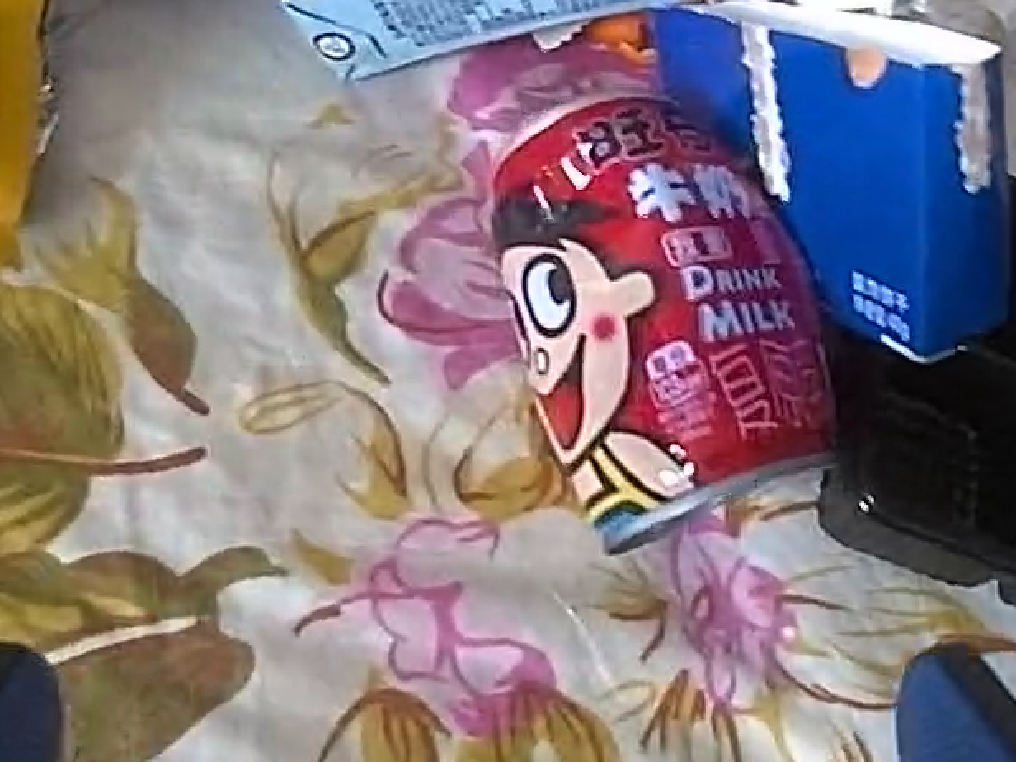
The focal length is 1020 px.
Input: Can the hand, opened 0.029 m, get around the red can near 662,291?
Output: no
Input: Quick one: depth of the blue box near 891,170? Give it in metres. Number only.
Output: 0.17
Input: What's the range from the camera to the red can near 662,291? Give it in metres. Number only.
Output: 0.19
